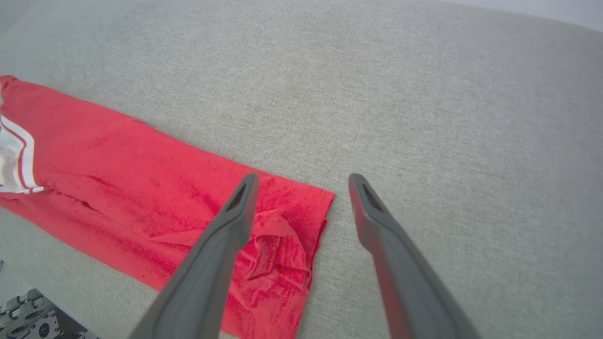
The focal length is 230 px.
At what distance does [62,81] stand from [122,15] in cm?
14.1

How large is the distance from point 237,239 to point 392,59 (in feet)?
0.825

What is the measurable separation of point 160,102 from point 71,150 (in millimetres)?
105

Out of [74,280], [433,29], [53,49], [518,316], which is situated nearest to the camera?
[518,316]

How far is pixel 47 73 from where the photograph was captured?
1.063 feet

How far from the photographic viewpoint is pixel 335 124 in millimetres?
224

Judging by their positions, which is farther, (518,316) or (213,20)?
(213,20)

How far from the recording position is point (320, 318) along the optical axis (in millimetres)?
174

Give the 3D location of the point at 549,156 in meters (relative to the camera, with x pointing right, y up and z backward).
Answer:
(0.220, 0.009, -0.193)

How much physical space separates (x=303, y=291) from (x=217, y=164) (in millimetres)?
131

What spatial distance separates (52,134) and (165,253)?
0.684 ft

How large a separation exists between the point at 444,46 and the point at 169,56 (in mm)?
331

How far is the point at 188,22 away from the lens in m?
0.320

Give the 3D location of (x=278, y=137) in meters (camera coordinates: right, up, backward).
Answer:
(-0.021, 0.028, -0.226)

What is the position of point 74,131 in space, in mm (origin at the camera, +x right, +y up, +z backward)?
(-251, 39, -249)

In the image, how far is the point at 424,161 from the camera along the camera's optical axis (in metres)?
0.203

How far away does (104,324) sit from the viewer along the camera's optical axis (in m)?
0.202

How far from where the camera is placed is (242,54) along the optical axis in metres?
0.277

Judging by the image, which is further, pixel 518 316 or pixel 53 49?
pixel 53 49

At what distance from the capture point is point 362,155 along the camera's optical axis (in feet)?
0.690

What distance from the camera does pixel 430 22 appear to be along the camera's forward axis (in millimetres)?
271

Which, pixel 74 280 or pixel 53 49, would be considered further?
pixel 53 49

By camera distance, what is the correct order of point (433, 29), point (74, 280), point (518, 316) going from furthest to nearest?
point (433, 29)
point (74, 280)
point (518, 316)
